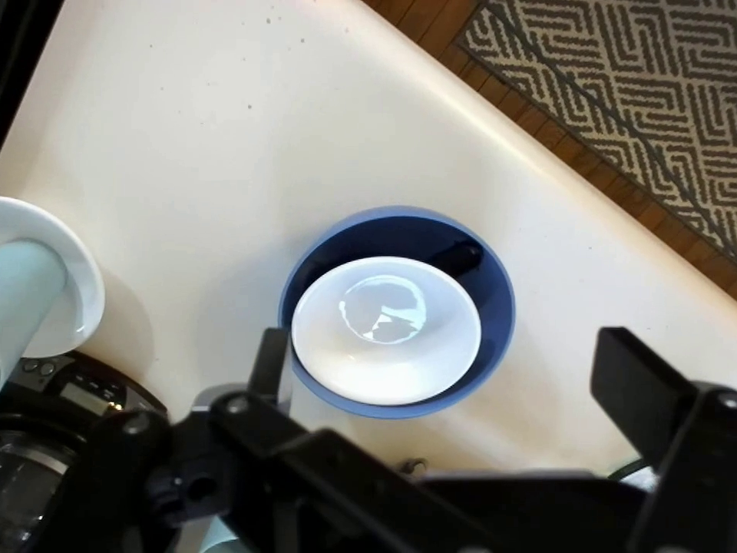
The spot at pixel 464,454 is at a depth of 54.5 centimetres.
The direct distance between the spot at pixel 361,372 and the spot at pixel 14,355 works out to 24.2 centimetres.
The depth of the spot at pixel 654,110 exceeds that of the spot at pixel 474,245 by 94.2 centimetres.
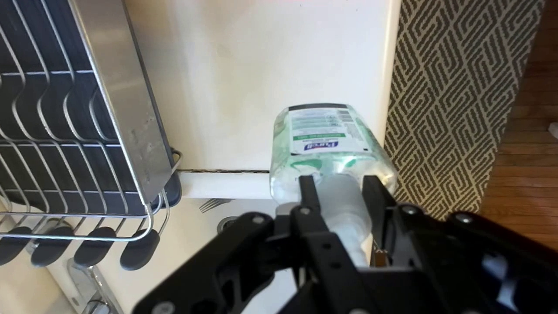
The spot at pixel 117,43 is at a depth of 29.1 centimetres.
The direct distance between the spot at pixel 407,227 and the spot at pixel 117,43 works out to 29.3 centimetres.
The depth of the spot at pixel 511,84 exceeds that of the spot at pixel 182,121 by 84.8 centimetres.
